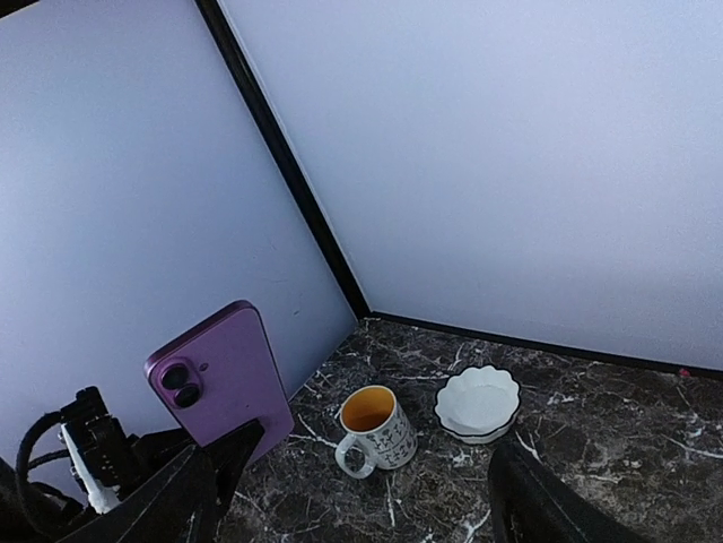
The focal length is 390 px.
<question>How much do the fingers need to go left or right to get in line with the patterned mug?
1. 3.2 centimetres left 2. 3.2 centimetres right</question>
<answer>2</answer>
<question>Along the line the hand is pointing, how far ahead of the fingertips does the patterned mug lie?
1. 46.1 centimetres 2. 29.5 centimetres</question>
<answer>2</answer>
<question>How far must I translate sideways so my jaws align with the phone?
1. 7.6 centimetres right 2. 7.6 centimetres left</question>
<answer>2</answer>
<question>Given the gripper's current pointing direction, how far ahead of the fingertips is the phone?
1. 9.6 centimetres 2. 5.9 centimetres 3. 3.6 centimetres</question>
<answer>1</answer>
